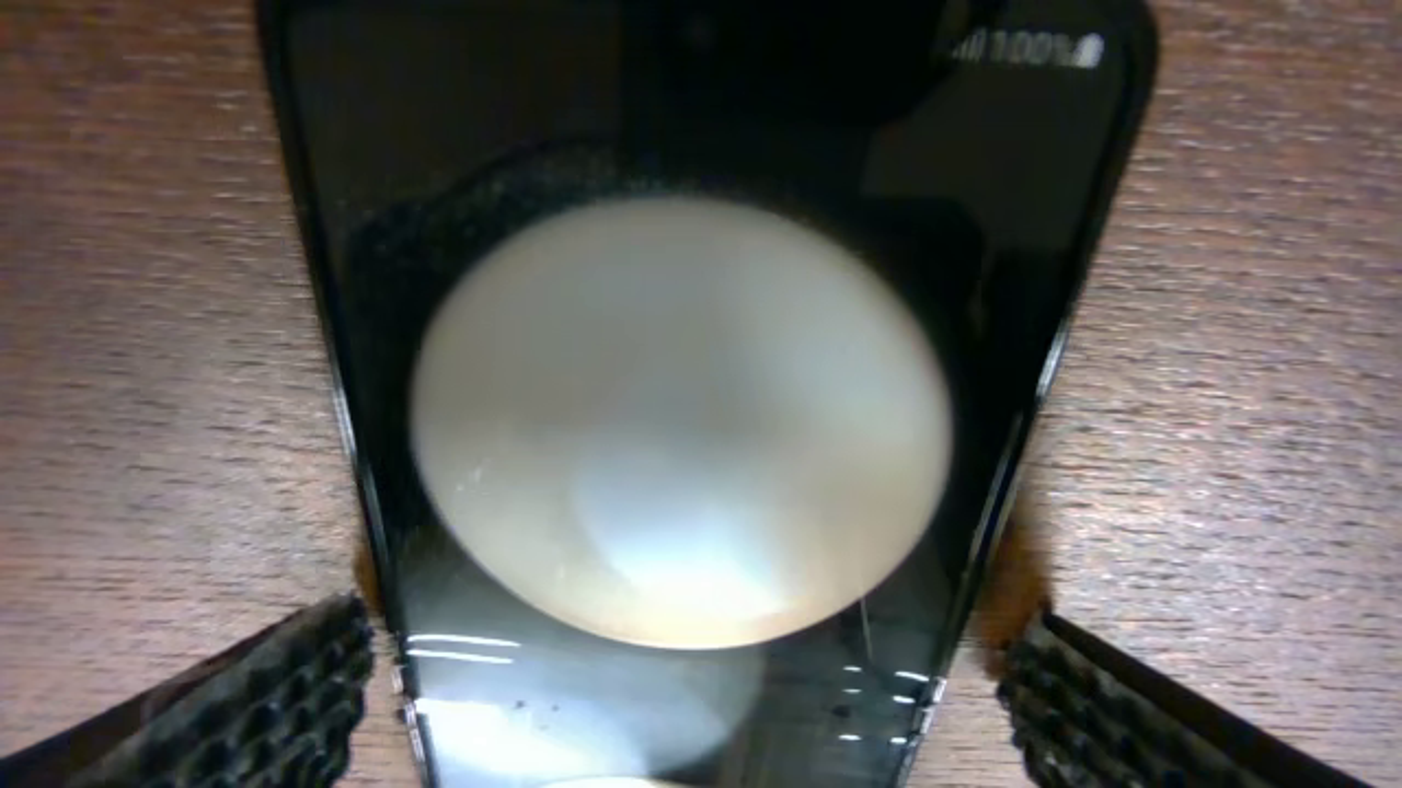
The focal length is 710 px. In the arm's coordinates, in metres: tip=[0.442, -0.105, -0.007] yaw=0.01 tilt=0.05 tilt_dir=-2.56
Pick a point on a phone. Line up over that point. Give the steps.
Phone: at (923, 123)
Where the gripper would land: (694, 646)
Error right in the image ≈ 0.021 m
Error up in the image ≈ 0.067 m
Image right, in the arm's axes = (cos(yaw), sin(yaw)) = (cos(0.01), sin(0.01)) = (1.000, 0.010)
Image up, in the arm's axes = (-sin(yaw), cos(yaw)) = (-0.010, 1.000)
Move = error right × image right + error up × image up = 0.021 × (1.000, 0.010) + 0.067 × (-0.010, 1.000) = (0.020, 0.067) m
Goal = tip + move = (0.442, -0.105) + (0.020, 0.067) = (0.462, -0.038) m
Distance to move = √(0.020² + 0.067²) = 0.070 m
Lined up already (within 0.02 m)? 0.070 ≥ 0.02, so no
